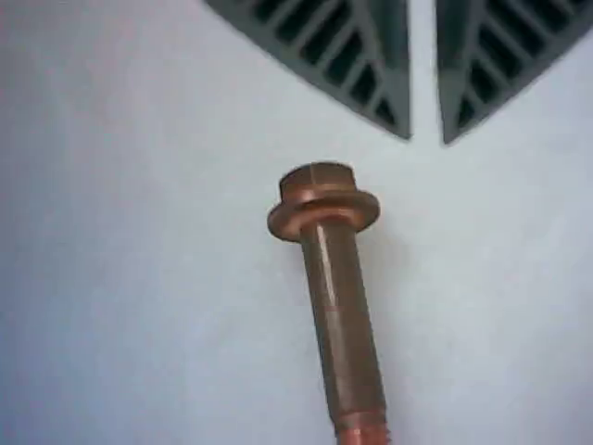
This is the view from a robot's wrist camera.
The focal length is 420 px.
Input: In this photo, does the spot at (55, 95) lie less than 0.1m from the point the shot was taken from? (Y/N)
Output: N.
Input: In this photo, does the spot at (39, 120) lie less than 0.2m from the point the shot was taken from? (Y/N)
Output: Y.
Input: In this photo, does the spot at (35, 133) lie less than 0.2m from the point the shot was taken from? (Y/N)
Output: Y.
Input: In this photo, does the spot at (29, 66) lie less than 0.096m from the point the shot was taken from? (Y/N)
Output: N.
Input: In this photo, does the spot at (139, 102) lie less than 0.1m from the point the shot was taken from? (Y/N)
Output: N.
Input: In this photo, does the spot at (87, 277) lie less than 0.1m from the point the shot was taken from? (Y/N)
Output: N.
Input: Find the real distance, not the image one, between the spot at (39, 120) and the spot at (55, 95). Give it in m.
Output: 0.013m.
